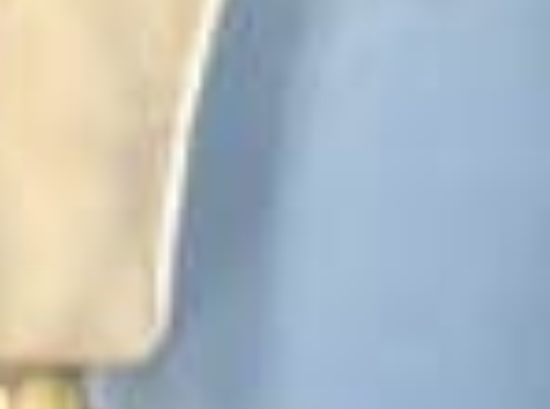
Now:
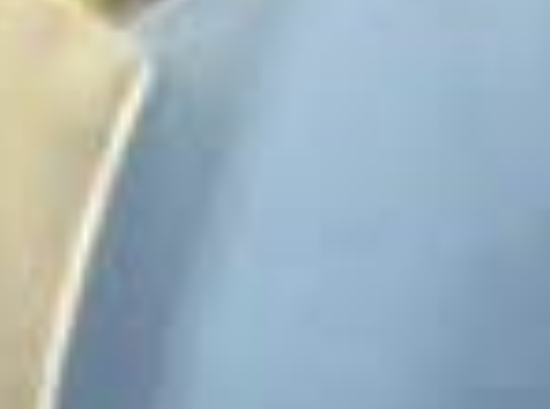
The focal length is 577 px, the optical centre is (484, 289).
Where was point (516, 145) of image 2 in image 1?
out of view
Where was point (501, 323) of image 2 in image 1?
out of view
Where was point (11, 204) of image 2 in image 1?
out of view
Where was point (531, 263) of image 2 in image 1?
out of view
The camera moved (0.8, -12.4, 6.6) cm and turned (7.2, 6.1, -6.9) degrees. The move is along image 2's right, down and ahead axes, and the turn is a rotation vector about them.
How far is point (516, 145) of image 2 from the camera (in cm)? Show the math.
In image 1: out of view, so can't triangulate
Depth by eye ≈ 13.0 cm
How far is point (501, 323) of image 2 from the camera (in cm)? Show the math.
In image 1: out of view, so can't triangulate
Depth by eye ≈ 12.1 cm
